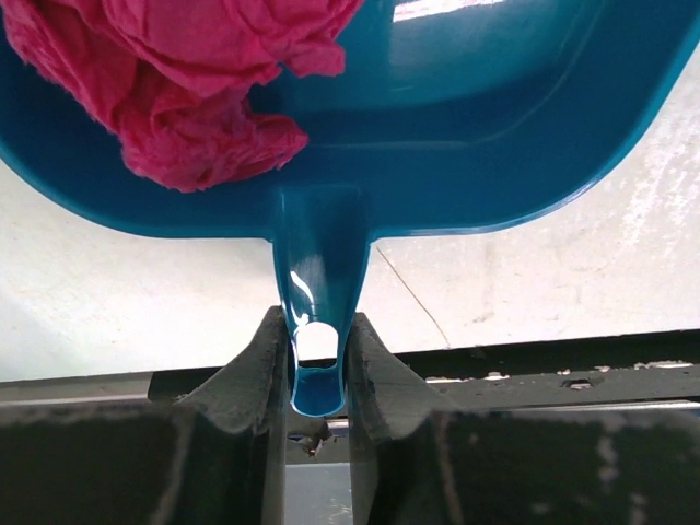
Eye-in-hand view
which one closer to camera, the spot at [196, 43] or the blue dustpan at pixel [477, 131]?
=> spot at [196, 43]
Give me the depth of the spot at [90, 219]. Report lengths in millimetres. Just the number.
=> 92
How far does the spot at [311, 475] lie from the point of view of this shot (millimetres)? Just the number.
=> 352
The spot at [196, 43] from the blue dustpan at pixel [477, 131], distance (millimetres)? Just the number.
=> 65
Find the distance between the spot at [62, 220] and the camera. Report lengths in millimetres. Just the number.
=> 138
